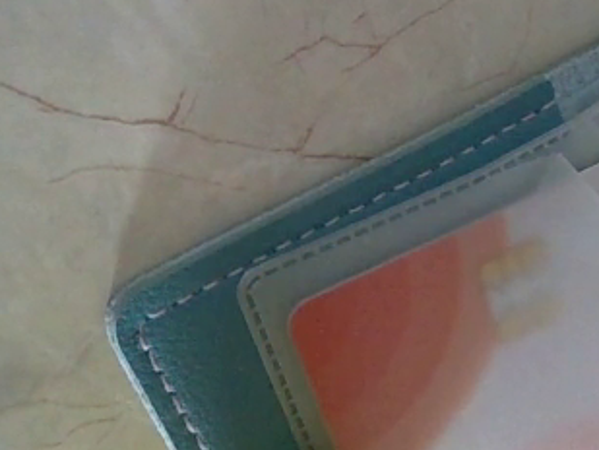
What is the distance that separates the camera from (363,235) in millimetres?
84

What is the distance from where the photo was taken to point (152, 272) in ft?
0.263

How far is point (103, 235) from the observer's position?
0.077 m

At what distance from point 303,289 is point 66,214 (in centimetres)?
2.6

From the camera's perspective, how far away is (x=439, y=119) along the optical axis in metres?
0.090

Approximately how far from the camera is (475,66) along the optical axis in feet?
0.296

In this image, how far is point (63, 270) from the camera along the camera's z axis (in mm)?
77

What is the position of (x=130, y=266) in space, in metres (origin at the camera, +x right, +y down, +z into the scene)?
(-0.017, 0.004, 0.079)

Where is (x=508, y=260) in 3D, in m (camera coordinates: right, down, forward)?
(0.024, 0.004, 0.088)

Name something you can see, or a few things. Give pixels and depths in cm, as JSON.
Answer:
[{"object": "red-orange credit card", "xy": [475, 377], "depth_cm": 9.1}]

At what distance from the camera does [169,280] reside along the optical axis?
80 millimetres

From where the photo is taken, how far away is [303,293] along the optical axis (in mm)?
83
